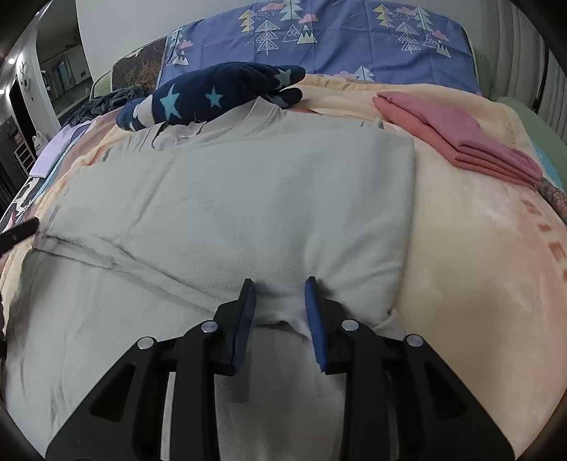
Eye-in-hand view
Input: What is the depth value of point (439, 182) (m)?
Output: 0.135 m
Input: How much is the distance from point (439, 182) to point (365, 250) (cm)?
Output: 9.8 cm
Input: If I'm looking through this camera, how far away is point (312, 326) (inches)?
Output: 3.4 in
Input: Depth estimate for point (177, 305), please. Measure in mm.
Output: 106 mm
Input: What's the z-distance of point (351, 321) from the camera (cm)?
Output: 7.8 cm
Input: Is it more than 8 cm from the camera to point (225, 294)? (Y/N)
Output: Y
